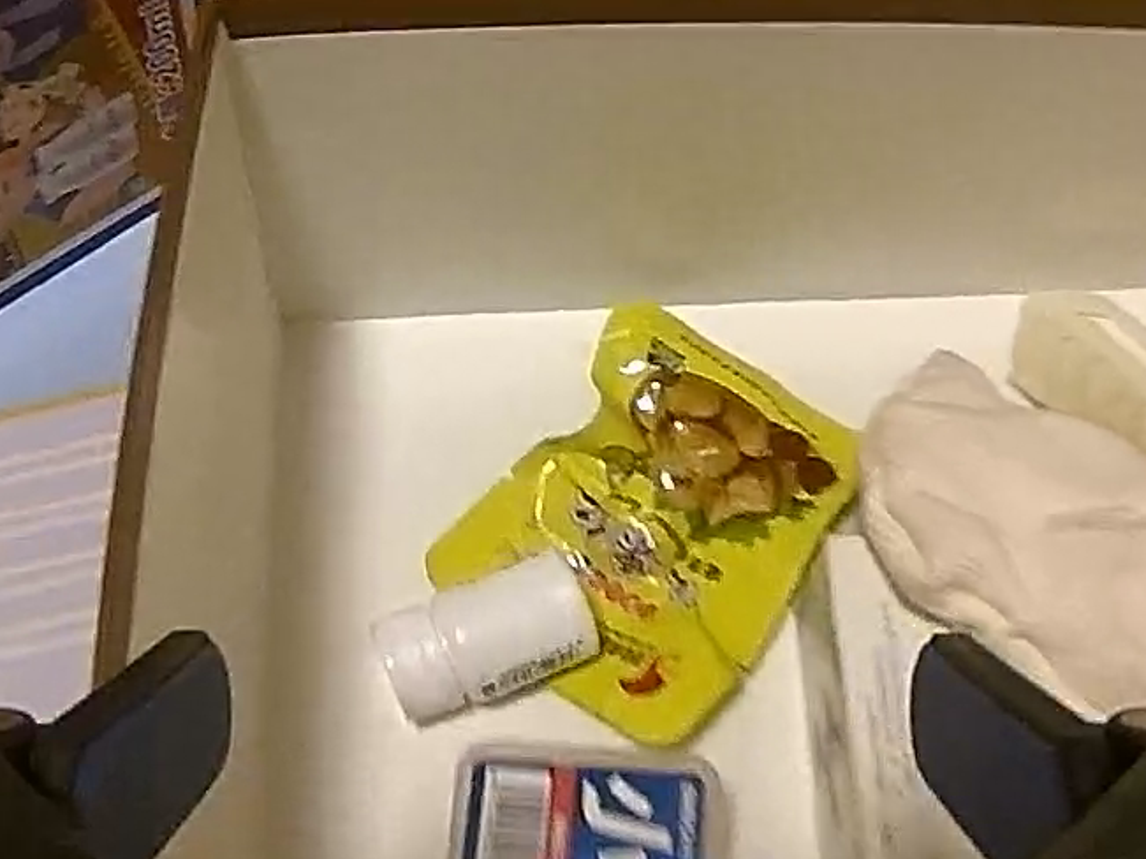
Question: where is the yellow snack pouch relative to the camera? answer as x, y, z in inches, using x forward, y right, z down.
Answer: [12.3, 0.8, 1.7]

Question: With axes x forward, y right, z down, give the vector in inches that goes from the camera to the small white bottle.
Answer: [11.4, -0.7, 2.6]

